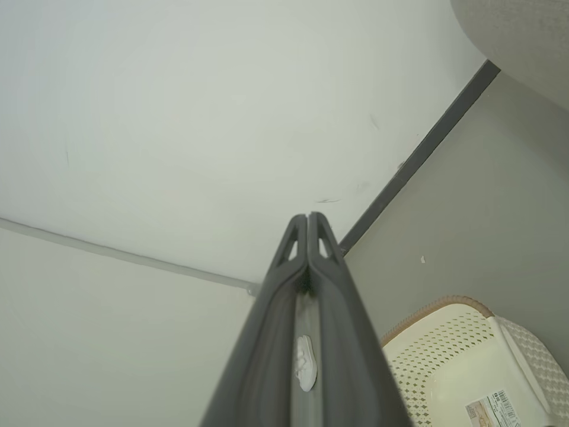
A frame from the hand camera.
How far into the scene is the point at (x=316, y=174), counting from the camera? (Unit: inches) 29.1 inches or so.
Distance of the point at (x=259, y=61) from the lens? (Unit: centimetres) The depth is 56.1 centimetres.
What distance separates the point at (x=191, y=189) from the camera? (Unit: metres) Estimated at 0.760 metres.
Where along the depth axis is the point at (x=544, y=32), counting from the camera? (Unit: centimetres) Somewhere near 20.5 centimetres.
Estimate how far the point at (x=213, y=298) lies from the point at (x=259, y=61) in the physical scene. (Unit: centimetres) Around 69.1 centimetres, point to point.
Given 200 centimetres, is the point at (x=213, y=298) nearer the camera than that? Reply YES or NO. YES
